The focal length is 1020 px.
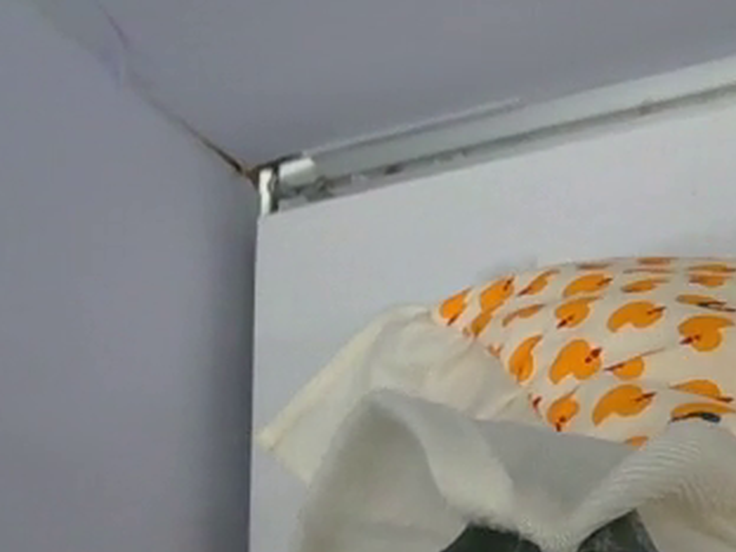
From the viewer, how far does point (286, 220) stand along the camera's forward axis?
30.24 inches

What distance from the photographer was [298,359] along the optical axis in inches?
28.11

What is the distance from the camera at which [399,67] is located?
68.2 cm

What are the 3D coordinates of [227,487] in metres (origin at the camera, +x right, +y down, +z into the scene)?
(-0.089, 0.141, 0.706)

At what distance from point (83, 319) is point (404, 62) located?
249mm

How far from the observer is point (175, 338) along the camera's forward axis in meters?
0.697

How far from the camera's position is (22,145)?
0.624 meters

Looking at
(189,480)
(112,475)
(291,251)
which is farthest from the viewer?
(291,251)

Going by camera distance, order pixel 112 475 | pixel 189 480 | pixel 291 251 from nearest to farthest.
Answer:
pixel 112 475
pixel 189 480
pixel 291 251

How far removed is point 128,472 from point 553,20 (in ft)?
1.209

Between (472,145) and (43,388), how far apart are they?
313mm

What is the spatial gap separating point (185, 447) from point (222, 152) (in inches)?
8.73

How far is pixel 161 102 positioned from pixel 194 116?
0.024m

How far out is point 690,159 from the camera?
24.68 inches

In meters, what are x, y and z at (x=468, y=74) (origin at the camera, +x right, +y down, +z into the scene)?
(0.068, -0.131, 0.684)

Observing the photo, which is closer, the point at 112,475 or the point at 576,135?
the point at 112,475

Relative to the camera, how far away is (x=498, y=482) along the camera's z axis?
4.97 inches

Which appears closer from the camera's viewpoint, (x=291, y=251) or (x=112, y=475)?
(x=112, y=475)

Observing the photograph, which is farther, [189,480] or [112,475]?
[189,480]

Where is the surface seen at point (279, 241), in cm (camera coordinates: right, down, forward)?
(-5.8, -2.3, 76.3)

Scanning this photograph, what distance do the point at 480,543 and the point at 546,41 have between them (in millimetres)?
579

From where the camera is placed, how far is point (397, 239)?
28.07 inches

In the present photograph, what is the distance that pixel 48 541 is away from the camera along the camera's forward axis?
0.566 m
